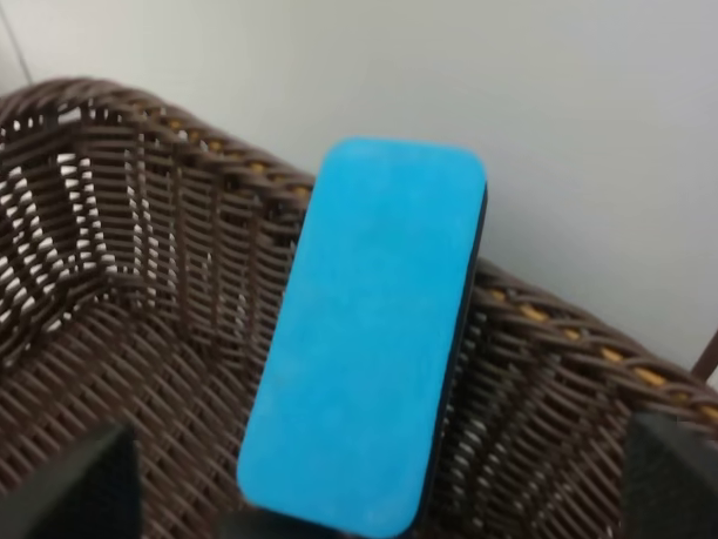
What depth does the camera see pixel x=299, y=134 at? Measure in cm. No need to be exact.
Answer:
33
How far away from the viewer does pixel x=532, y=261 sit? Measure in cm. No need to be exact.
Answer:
31
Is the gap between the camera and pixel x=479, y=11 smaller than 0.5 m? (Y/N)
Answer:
Y
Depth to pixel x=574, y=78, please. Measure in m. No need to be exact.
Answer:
0.25
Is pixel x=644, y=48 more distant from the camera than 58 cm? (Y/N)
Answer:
N
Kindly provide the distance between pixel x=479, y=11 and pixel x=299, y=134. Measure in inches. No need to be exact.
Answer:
4
